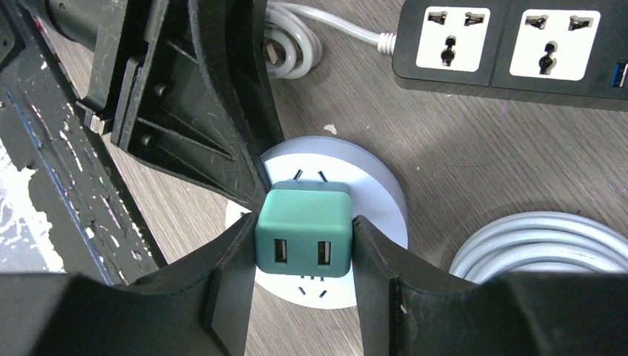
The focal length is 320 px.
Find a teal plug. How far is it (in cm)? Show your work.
Pixel: (304, 229)
Edges: (255, 227), (352, 230)
Span in pixels = √((352 - 255)² + (230 - 227)²) = 97 px
Real span ≈ 3.8 cm
Depth = focal length × real span / span in pixels = 320 × 3.8 / 97 = 12.5 cm
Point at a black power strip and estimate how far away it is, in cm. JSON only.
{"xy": [537, 51], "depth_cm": 16.7}
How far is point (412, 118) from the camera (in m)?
0.218
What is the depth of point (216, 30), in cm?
13.2
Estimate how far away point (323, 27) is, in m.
0.234
